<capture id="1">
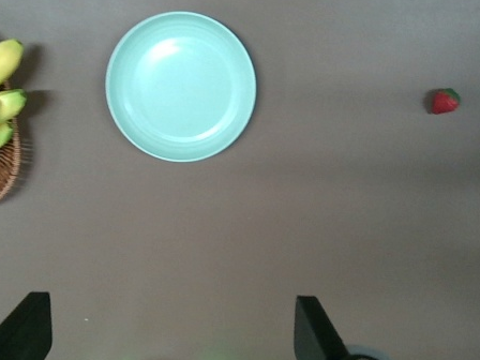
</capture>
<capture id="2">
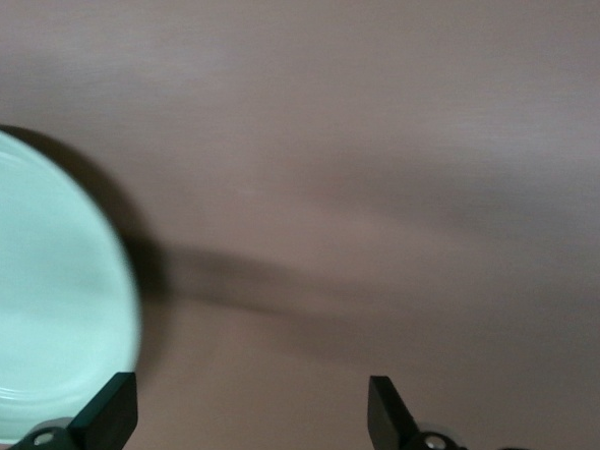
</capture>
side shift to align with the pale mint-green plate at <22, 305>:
149 millimetres left
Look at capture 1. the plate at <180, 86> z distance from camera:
572 millimetres
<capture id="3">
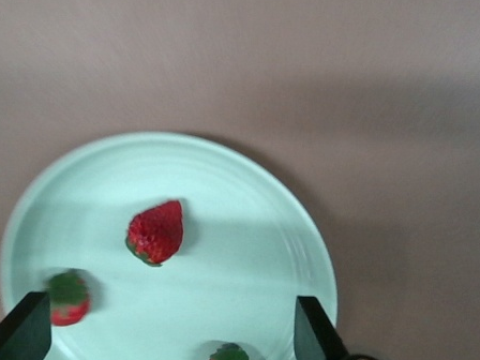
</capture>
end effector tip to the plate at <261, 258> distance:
99 millimetres
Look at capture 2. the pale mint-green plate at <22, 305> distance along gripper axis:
80 millimetres
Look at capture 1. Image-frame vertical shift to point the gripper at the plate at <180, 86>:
up
